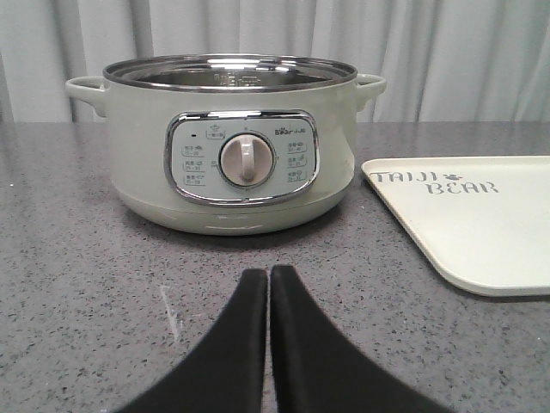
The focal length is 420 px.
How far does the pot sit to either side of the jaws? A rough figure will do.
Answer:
About 2 centimetres to the left, I think.
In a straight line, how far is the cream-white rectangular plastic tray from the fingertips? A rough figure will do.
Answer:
I'd put it at 36 centimetres.
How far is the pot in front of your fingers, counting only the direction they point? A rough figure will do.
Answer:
Approx. 20 centimetres.
